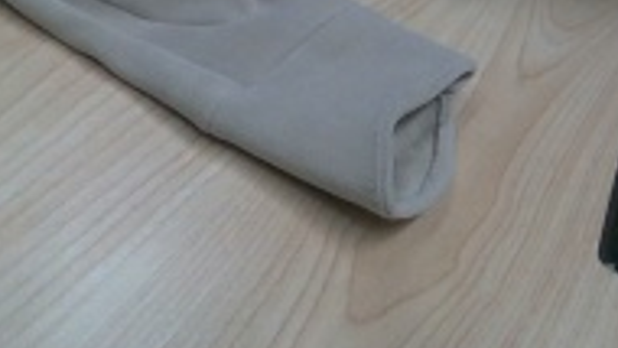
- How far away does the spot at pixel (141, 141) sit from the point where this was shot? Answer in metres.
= 0.195
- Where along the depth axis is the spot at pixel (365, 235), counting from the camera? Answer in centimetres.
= 18.8
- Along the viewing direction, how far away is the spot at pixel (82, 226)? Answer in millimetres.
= 170
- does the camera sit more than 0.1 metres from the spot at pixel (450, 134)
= Yes
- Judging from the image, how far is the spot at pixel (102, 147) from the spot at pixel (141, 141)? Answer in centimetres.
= 1.1
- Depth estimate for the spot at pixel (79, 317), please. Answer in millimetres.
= 152
